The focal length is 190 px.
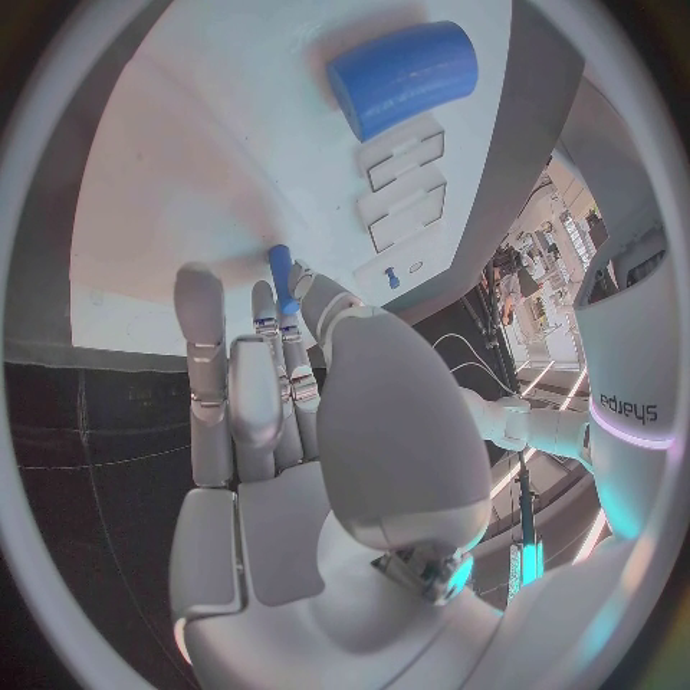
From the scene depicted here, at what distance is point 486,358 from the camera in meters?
0.661

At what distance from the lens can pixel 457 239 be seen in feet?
0.791

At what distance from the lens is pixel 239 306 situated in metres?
0.184

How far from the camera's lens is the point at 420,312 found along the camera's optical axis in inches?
23.16

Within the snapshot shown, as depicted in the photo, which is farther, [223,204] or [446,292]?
[446,292]

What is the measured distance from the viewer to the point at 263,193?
100mm

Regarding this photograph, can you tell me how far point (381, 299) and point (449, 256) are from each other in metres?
0.131

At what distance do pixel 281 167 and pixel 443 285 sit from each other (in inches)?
17.28

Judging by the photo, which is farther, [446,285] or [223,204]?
[446,285]

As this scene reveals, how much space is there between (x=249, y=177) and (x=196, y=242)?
0.051 meters

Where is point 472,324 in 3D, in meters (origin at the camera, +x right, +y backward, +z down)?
(0.550, -0.693, -0.068)

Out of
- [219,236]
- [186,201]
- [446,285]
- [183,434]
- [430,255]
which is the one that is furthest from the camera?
[183,434]

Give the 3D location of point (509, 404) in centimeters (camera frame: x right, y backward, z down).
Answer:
(45.2, -38.9, 12.7)

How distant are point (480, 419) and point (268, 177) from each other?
1.668 ft

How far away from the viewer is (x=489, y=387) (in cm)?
64.8

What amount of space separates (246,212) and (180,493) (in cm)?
81.1

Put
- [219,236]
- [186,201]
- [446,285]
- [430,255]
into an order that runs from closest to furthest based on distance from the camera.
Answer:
[186,201] < [219,236] < [430,255] < [446,285]

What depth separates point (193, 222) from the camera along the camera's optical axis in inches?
3.53

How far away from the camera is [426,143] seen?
0.297ft

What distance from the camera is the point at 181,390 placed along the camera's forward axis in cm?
60.8

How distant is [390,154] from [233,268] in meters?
0.132

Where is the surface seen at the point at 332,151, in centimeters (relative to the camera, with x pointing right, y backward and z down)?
(-0.4, -9.3, -9.1)

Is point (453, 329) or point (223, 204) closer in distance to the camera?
point (223, 204)
